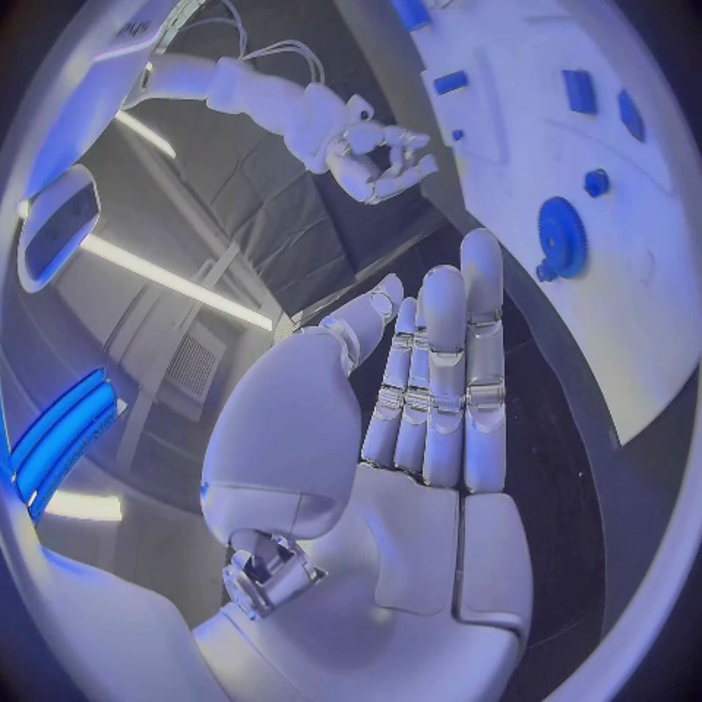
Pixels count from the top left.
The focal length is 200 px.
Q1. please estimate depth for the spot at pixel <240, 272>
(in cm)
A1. Estimated at 217.0 centimetres.

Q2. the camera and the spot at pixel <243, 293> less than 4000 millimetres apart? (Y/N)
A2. Y.

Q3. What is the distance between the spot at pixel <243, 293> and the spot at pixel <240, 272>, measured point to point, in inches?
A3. It comes to 8.8 inches.

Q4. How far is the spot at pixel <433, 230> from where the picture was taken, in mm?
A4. Close to 1015 millimetres.

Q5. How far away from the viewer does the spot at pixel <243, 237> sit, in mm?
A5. Looks like 1047 millimetres.

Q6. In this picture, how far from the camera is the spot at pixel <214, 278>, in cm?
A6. Roughly 159.4 centimetres from the viewpoint.

